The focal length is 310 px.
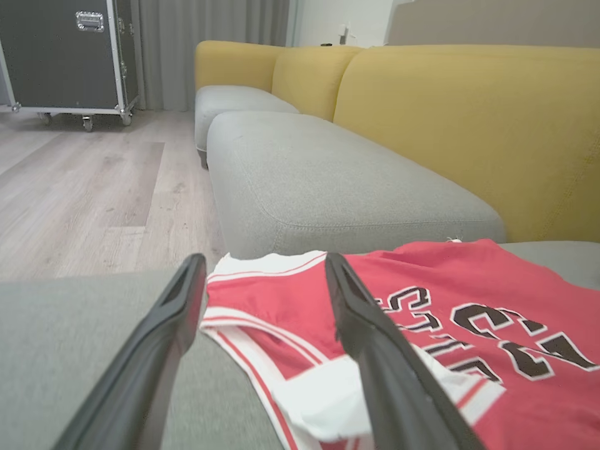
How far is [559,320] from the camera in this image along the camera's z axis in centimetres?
29.6

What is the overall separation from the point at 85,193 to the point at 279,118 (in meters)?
0.879

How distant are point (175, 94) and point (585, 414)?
11.726ft

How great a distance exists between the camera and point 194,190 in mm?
1391

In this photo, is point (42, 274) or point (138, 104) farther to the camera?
point (138, 104)

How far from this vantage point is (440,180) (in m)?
0.791

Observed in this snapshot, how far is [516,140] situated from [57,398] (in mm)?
903

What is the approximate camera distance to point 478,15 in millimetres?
1204

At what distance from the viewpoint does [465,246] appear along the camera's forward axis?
390 millimetres

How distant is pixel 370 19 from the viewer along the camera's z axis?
1828mm

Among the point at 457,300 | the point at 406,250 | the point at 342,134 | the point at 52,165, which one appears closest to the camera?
the point at 457,300

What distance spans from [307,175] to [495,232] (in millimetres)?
420

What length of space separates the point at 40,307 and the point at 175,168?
4.894ft

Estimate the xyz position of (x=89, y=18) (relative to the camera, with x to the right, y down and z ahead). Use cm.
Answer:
(-130.2, -129.7, 176.6)

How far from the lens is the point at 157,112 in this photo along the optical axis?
2.897 meters

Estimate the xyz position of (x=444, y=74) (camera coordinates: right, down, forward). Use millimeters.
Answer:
(412, -434, 938)

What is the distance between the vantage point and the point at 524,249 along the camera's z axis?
49.2cm

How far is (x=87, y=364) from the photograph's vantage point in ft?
0.639

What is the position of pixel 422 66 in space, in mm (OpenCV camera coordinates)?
(384, -498, 1021)

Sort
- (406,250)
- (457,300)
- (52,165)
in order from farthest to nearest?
(52,165)
(406,250)
(457,300)

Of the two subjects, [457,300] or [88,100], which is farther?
[88,100]

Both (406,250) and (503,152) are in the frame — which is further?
(503,152)

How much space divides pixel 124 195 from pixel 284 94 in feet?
4.698
